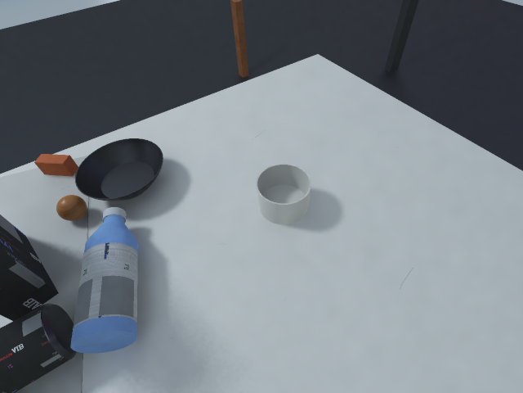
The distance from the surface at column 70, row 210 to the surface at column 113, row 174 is 9.9 cm.
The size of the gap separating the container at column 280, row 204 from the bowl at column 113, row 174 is 15.7 cm.
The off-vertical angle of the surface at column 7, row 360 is 56°.
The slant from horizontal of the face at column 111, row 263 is 26°.
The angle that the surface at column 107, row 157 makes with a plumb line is 38°.
